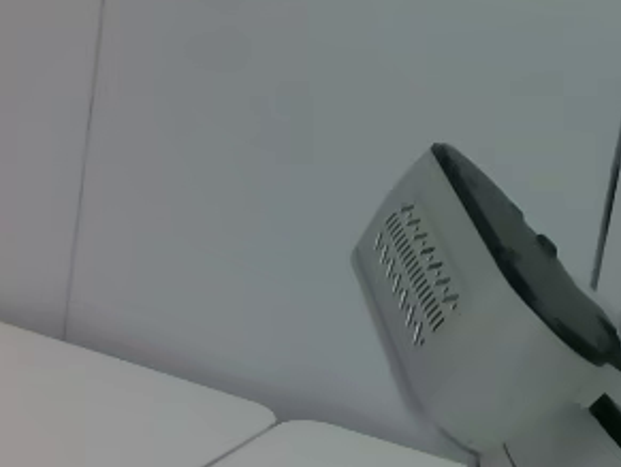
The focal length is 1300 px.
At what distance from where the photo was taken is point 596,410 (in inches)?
15.69

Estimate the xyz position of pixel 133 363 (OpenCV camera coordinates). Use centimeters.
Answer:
(-13.1, 9.7, 98.4)

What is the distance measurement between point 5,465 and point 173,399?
162 mm

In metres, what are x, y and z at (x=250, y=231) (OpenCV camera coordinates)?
(-0.043, -0.002, 0.933)

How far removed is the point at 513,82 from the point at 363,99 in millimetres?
106

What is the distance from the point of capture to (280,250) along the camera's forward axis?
0.93 m

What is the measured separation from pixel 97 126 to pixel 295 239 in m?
0.17

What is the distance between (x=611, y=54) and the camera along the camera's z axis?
2.661 ft

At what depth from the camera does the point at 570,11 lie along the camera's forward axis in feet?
2.68

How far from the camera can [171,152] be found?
95.0cm

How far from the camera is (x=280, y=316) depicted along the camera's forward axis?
3.059 ft

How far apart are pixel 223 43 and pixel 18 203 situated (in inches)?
8.36

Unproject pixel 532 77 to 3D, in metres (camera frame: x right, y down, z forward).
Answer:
(0.144, -0.101, 0.834)

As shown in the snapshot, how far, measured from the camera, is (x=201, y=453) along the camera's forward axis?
827 millimetres

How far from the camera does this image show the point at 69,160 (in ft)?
3.23

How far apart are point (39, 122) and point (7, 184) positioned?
0.06 m

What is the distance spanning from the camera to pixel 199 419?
879 mm

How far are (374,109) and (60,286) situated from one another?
289mm
